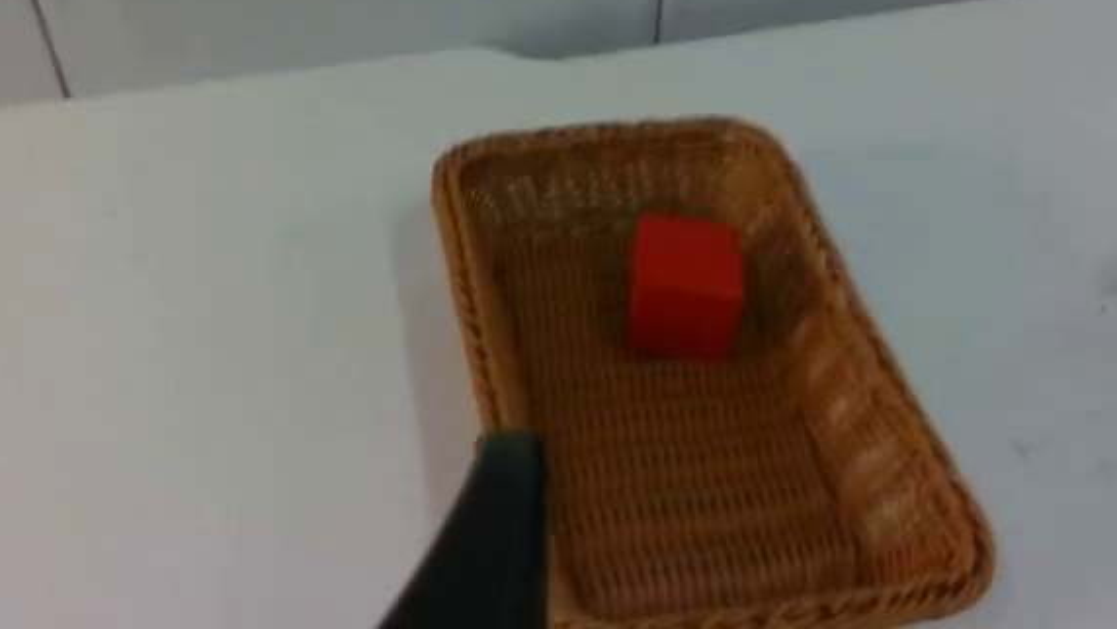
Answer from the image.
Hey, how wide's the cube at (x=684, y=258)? My estimate is 0.05 meters.
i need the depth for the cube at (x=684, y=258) It's roughly 0.56 meters from the lens.
